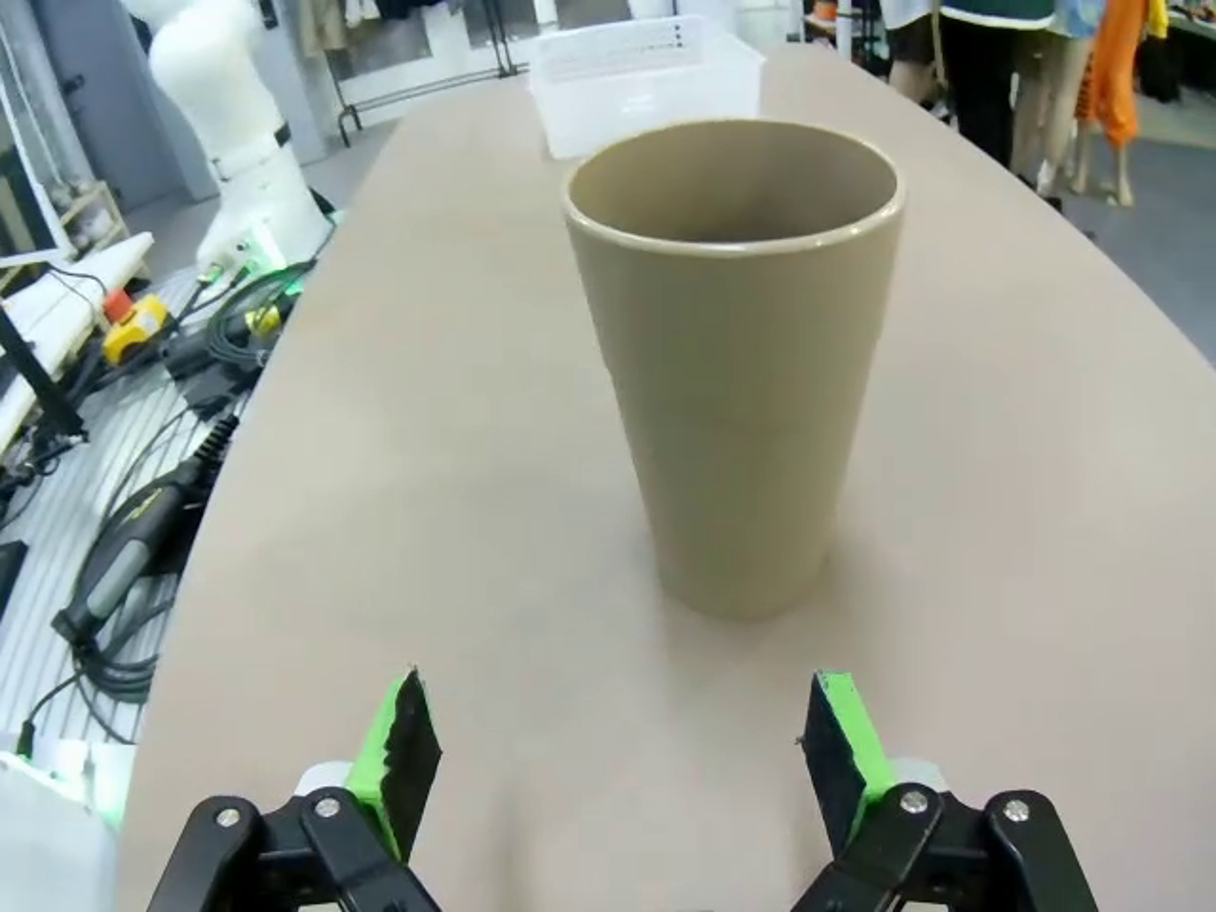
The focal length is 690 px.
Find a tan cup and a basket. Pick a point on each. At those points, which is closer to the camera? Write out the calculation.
Tan cup: pixel (711, 276), depth ≈ 13.9 cm
Basket: pixel (618, 80), depth ≈ 52.4 cm
Compare the depths: 13.9 < 52.4
Answer: tan cup
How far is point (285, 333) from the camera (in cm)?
44.8
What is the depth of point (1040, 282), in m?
0.372
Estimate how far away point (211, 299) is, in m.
0.732
